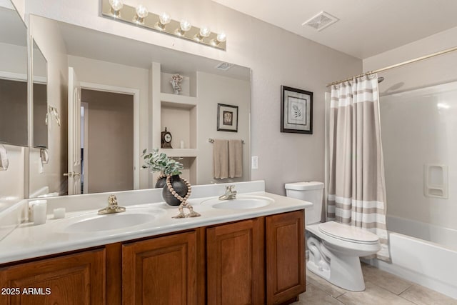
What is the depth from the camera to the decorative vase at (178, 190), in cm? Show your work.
Edge pixels: (175, 174), (175, 206)
True size across the line of sight ≈ 20.6 cm
Size in the image = 206 - 174 = 32 px
Focal length ≈ 220 px
Distance from the camera = focal length · true size / size in the image = 220 · 20.6 / 32 = 141.6 cm
